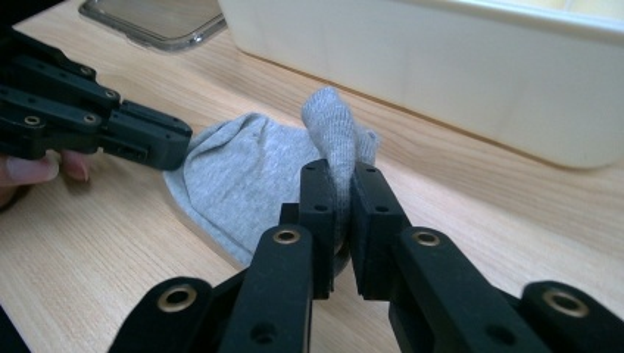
Depth estimate for the sock at <243, 177>, please.
1: 18.4 centimetres
2: 10.8 centimetres
1: 18.4 centimetres
Pick the farther one: pixel <139, 86> or pixel <259, 111>.
1: pixel <139, 86>
2: pixel <259, 111>
1: pixel <139, 86>
How much distance separates the camera from pixel <534, 233>?
1: 37.0 centimetres
2: 15.0 centimetres
3: 23.6 centimetres
2: 15.0 centimetres
camera to pixel <568, 163> distance pls
1: 16.2 centimetres
2: 4.4 centimetres
3: 2.3 centimetres
4: 8.5 centimetres
1: 16.2 centimetres
Pixel <358, 200> is it farther from camera than pixel <505, 230>?
1: Yes
2: No
2: No
Distance between the sock at <243, 177> and pixel <505, 230> please
1: 13.8 centimetres
2: 8.5 centimetres
3: 5.2 centimetres
4: 3.2 centimetres
1: 13.8 centimetres
What is the depth value of pixel <177, 78>?
1: 143.4 centimetres
2: 26.3 centimetres
3: 81.4 centimetres
4: 46.2 centimetres
2: 26.3 centimetres
Not the pixel distance, the real one: how far is pixel <259, 111> from pixel <358, 200>?
1: 28.2 centimetres
2: 15.8 centimetres
2: 15.8 centimetres
